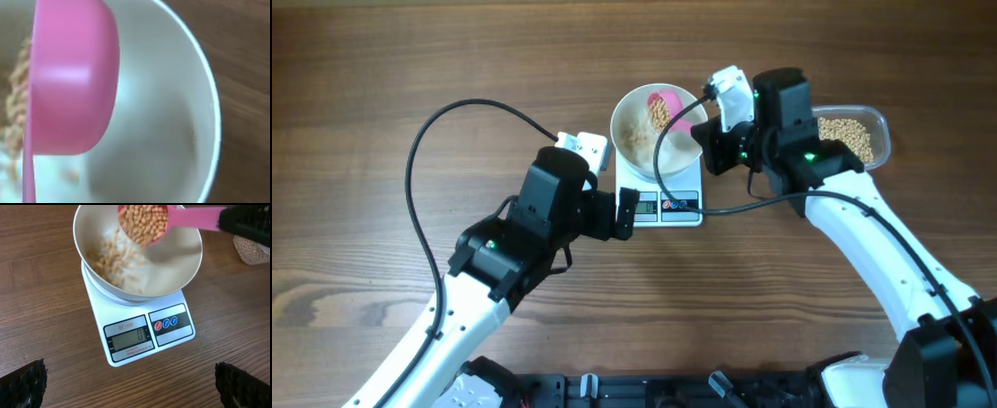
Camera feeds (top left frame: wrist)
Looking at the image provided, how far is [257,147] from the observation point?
27.2 cm

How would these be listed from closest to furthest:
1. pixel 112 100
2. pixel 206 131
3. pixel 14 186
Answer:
pixel 112 100, pixel 206 131, pixel 14 186

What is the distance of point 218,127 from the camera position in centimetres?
16.9

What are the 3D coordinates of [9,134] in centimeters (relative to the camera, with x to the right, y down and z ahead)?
(-7.6, 2.0, 22.7)

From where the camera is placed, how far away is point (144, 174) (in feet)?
0.73

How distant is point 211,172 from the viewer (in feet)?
0.54

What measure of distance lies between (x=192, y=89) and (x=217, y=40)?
12.1 cm

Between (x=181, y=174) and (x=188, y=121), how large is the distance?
0.084 feet

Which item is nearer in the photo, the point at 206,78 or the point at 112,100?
the point at 112,100

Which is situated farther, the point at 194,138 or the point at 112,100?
the point at 194,138

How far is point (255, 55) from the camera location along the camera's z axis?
296mm

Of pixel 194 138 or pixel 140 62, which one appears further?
pixel 140 62

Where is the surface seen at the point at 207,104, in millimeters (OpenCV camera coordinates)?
(30, 2, 178)

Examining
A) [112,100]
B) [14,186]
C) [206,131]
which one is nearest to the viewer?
[112,100]

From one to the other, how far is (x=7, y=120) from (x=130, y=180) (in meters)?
0.08

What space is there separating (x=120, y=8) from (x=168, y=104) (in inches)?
2.26

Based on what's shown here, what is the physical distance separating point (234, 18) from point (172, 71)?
12.4 cm

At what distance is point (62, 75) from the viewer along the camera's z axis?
0.12 m

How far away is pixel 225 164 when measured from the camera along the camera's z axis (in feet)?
0.88

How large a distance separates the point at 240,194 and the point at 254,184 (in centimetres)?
1.0

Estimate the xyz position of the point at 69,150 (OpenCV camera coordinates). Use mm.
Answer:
(-23, 17, 136)

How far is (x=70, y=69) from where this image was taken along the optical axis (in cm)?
12.1

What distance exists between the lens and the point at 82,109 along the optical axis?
0.13 metres
